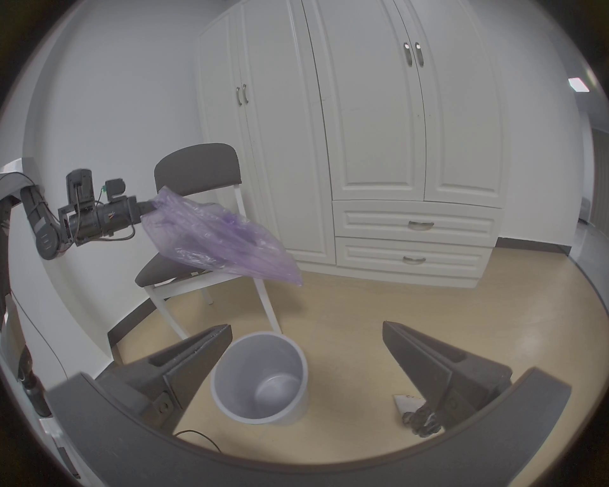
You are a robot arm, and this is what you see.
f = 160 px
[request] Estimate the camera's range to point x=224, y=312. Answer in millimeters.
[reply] About 782 mm.
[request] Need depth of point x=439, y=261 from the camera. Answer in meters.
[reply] About 0.643 m.
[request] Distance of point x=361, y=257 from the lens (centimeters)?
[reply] About 82.1 cm.
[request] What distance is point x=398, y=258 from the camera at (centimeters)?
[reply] About 73.5 cm.
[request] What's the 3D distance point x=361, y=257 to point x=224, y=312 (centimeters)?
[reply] About 77.3 cm.
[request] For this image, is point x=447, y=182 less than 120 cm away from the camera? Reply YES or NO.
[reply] YES.
